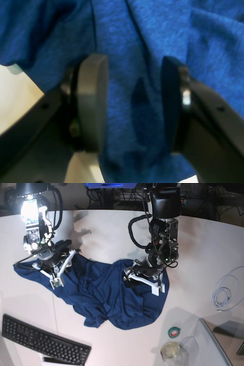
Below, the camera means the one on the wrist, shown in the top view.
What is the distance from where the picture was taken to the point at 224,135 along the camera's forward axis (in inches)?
2.56

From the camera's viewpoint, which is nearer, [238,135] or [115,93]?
[238,135]

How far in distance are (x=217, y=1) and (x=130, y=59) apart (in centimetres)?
7.9

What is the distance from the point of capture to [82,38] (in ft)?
0.522

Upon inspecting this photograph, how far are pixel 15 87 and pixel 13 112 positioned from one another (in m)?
0.019

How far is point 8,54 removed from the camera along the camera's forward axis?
0.151 m

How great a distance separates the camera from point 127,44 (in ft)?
0.479

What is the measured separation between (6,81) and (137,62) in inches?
3.88

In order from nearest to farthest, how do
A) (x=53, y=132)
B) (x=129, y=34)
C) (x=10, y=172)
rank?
(x=10, y=172) < (x=53, y=132) < (x=129, y=34)

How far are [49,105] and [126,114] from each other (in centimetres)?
7.3

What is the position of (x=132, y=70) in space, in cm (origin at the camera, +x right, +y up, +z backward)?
(0.7, 1.4, -14.8)

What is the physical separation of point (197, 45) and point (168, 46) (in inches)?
1.05

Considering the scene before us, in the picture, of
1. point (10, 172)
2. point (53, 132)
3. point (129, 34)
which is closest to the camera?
point (10, 172)

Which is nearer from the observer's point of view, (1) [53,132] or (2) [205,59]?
(1) [53,132]

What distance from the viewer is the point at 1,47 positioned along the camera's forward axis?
0.506ft

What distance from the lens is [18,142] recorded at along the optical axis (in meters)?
0.065

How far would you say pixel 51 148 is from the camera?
78mm

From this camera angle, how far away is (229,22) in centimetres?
14.5

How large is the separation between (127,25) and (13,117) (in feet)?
0.357

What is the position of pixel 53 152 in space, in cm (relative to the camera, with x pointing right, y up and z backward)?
(-2.4, -2.1, -8.0)

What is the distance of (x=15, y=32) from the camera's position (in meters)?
0.152

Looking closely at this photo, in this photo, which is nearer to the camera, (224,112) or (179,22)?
(224,112)

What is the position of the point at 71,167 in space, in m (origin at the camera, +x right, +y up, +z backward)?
(-0.039, -0.060, -0.177)
